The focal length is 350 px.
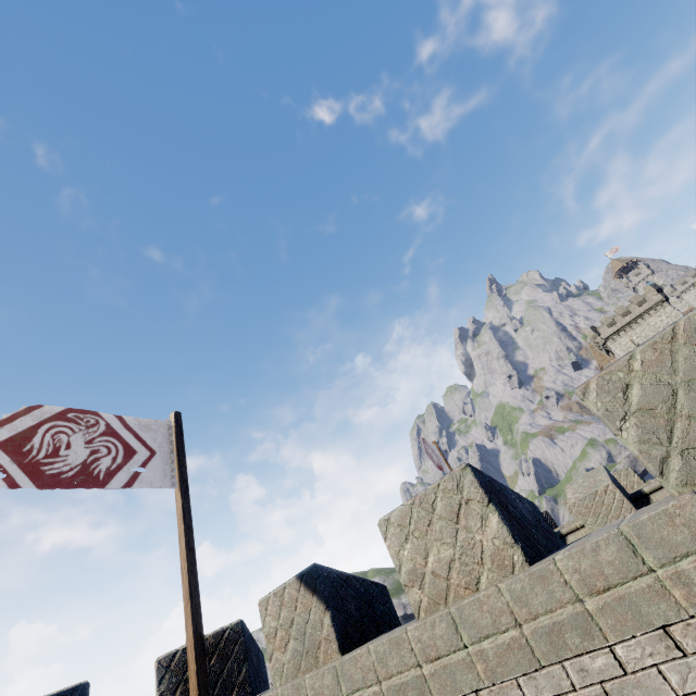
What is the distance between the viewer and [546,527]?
380 cm

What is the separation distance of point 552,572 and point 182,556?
17.6 feet

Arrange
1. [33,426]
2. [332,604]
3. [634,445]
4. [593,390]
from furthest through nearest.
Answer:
[33,426], [332,604], [593,390], [634,445]

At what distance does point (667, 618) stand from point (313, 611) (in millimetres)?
3596

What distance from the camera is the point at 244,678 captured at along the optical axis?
5246mm

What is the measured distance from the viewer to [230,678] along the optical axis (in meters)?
5.25

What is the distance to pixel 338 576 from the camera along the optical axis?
461cm

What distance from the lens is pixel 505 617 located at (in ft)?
9.10

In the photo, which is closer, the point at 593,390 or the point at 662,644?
the point at 662,644

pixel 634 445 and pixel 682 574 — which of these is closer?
pixel 682 574

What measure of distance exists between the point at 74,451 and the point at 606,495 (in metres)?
12.6

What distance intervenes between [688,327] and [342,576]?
4632mm

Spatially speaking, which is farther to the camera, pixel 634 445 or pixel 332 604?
pixel 332 604

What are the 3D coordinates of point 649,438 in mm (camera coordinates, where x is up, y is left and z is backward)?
(-697, -2317, -2672)

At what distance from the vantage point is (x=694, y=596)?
216cm

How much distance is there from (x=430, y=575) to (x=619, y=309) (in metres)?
69.3

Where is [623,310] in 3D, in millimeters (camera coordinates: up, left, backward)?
(6078, -44660, -56375)

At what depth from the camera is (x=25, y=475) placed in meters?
4.79

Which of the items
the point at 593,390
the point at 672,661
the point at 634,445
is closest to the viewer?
the point at 672,661

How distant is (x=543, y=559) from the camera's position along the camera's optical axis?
3.04m

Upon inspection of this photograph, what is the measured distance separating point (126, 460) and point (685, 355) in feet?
24.1

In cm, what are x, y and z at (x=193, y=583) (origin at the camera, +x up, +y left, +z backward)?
(-360, 237, -532)

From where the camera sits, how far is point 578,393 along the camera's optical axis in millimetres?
3070
